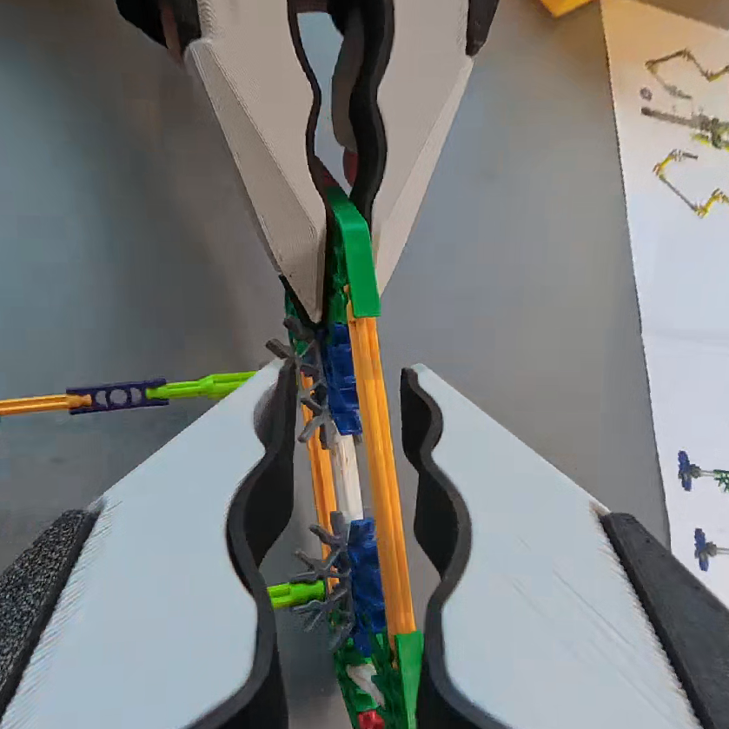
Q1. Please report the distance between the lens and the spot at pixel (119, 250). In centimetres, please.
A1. 23.0 cm

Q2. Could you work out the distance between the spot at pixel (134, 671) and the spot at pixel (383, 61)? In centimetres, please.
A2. 13.7 cm

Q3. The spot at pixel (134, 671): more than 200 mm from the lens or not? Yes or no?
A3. no

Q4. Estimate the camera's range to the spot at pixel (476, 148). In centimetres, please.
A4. 30.3 cm

